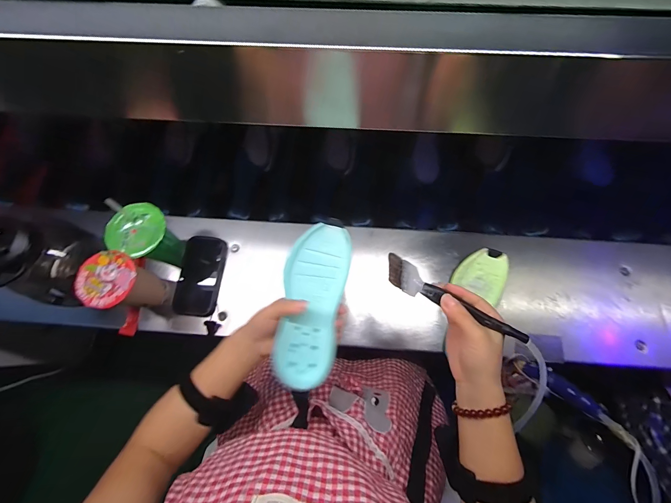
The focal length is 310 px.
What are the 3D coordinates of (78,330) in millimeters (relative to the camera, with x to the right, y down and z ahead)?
(-970, 298, 1173)

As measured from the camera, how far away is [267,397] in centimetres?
50.7

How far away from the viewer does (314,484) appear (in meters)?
0.279

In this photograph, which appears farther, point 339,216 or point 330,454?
point 339,216

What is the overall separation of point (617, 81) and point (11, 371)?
70.91 inches

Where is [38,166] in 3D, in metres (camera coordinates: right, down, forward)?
(-0.717, -0.206, 0.753)

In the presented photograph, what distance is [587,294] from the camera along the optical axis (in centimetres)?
59.9

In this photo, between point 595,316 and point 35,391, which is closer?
point 595,316

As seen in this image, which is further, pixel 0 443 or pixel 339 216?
pixel 0 443

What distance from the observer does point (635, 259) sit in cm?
64.1

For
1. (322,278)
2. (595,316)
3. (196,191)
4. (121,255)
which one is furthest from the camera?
(196,191)

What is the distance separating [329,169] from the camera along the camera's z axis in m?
0.728

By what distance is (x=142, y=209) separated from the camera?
52.5 centimetres

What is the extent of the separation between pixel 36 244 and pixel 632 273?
1041 mm

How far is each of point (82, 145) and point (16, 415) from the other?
1.084 meters

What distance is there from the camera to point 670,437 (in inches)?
25.09

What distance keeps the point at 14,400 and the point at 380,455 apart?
141.2cm

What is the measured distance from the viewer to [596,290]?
599 mm

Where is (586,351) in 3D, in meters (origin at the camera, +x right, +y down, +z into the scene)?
(0.462, 0.184, 0.575)

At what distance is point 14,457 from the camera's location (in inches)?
47.54

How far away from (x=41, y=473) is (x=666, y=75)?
1.826 meters

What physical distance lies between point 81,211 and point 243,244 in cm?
42.2

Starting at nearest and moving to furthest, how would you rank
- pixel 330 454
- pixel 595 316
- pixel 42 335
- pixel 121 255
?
pixel 330 454
pixel 121 255
pixel 595 316
pixel 42 335
